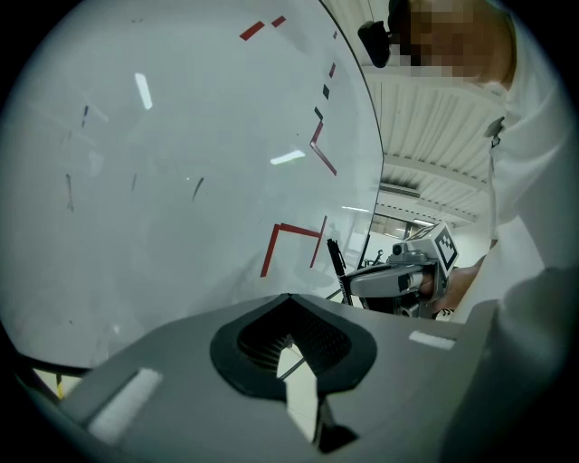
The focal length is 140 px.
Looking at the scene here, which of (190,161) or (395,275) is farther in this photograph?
(395,275)

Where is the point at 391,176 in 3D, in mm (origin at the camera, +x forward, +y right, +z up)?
(2707, 2426, 1279)

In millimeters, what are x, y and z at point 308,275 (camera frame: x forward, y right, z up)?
(309, 45, -106)

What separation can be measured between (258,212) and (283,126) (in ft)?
0.393

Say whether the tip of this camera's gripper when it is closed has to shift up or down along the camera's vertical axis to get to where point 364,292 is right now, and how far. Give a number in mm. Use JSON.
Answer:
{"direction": "down", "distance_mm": 26}

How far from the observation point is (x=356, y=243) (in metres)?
0.615

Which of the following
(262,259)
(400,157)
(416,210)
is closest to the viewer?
(262,259)

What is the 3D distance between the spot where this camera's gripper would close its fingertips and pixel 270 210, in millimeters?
110

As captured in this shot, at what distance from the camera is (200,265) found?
4.83 inches

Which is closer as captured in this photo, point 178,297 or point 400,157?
point 178,297

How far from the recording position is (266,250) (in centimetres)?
18.9

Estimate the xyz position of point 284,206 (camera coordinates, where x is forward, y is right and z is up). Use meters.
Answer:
(0.194, -0.008, 0.034)

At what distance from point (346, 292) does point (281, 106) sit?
0.854 ft

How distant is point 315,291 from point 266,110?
1.341 feet

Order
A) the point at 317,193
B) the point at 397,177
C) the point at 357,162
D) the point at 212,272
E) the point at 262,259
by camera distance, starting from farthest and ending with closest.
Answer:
the point at 397,177, the point at 357,162, the point at 317,193, the point at 262,259, the point at 212,272

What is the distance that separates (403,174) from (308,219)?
3.553 meters

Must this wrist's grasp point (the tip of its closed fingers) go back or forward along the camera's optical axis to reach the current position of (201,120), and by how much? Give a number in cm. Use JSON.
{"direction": "back", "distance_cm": 2.2}

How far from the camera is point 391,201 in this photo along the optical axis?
3496 mm

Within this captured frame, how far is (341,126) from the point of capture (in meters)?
0.266

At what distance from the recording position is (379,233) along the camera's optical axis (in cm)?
441.5

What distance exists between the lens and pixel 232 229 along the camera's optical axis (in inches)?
5.59

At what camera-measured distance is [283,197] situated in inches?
7.45

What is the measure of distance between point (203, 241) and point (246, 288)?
0.093 m

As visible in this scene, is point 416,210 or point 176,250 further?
point 416,210

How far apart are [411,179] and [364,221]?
3226mm

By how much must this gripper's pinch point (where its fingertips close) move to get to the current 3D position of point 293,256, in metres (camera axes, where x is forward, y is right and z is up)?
(0.132, -0.001, 0.006)

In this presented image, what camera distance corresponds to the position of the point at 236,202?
5.45 inches
